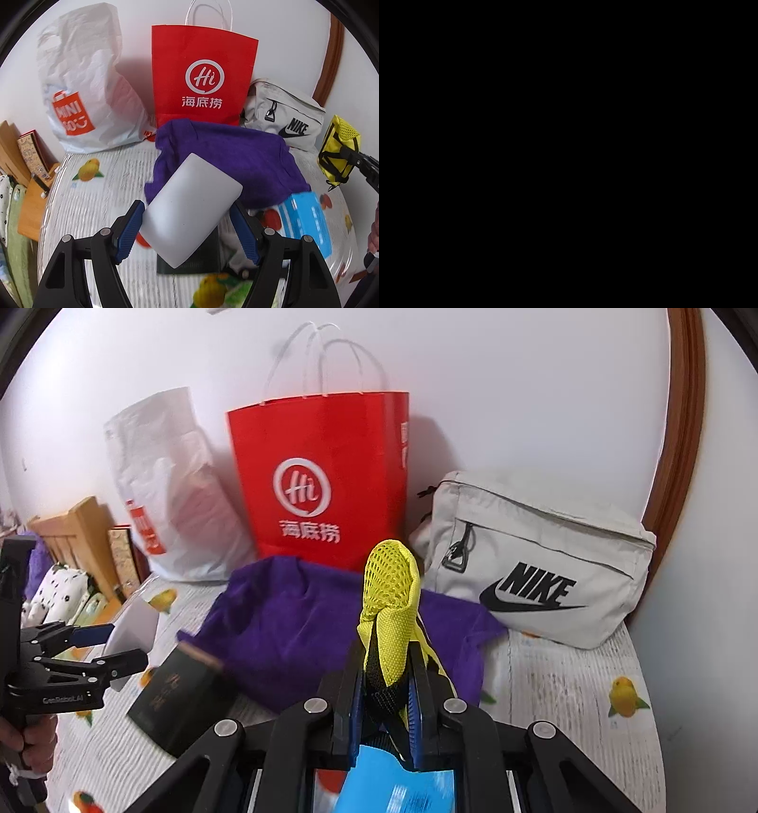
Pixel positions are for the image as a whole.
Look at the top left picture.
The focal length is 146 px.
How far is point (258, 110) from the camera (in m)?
0.37
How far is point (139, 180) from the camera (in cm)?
28.0
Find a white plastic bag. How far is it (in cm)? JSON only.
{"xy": [83, 95], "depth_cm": 17.7}
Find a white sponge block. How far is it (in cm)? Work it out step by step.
Location: (192, 208)
Edges: (162, 187), (212, 231)
Span in the image = sqrt((212 - 162)^2 + (231 - 187)^2) = 67 px
Real span ≈ 5.1 cm
Distance = focal length * real span / span in the image = 146 * 5.1 / 67 = 11.1 cm
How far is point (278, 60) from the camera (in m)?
0.34
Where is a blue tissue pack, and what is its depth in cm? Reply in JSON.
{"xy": [305, 222], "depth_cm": 18.1}
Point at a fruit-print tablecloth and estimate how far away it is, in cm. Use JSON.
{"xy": [95, 197], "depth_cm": 24.4}
